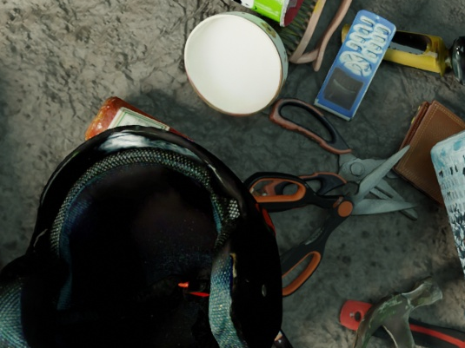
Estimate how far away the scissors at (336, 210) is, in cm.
87.1
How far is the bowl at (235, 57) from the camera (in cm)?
87.0
